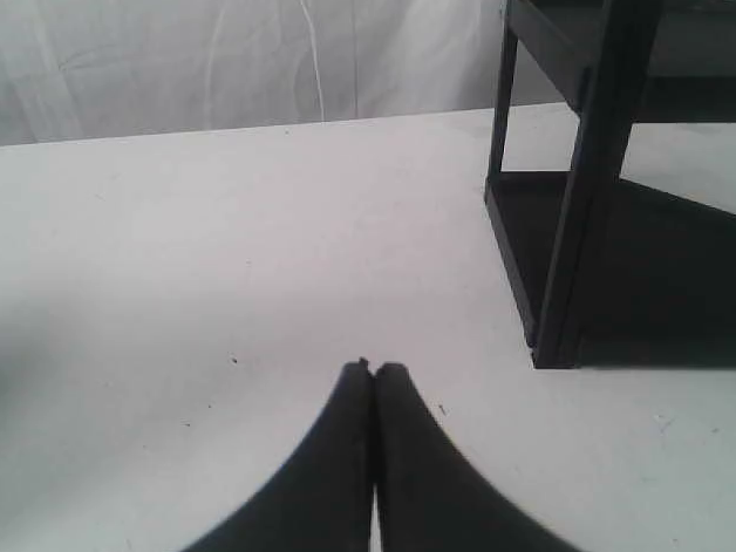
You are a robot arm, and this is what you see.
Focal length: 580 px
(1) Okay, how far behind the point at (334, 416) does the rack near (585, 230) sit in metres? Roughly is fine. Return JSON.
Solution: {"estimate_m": 0.21}
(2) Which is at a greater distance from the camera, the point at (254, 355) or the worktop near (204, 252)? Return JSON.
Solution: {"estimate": "worktop near (204, 252)"}
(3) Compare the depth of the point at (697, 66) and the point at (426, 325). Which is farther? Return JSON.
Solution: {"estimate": "point at (426, 325)"}
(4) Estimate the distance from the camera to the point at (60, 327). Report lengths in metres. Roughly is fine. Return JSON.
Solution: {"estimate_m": 0.40}
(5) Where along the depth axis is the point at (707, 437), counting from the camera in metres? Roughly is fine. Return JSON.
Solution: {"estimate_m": 0.31}
